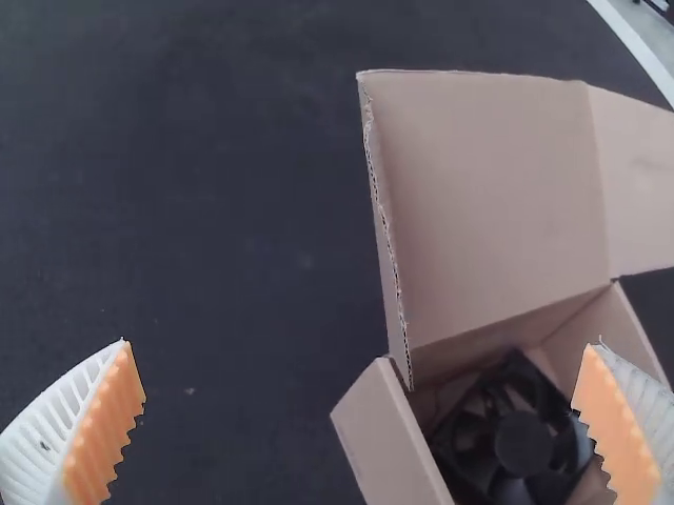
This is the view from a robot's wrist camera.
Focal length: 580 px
<question>Pixel (184, 466): less than 10 cm from camera? Answer yes or no.</question>
<answer>no</answer>
<question>i need the depth for pixel (117, 399)
I need it in cm.</question>
<answer>The camera is 11.0 cm from pixel (117, 399).</answer>
<question>Give the pixel coordinates of a cooling fan.</question>
<answer>(511, 447)</answer>
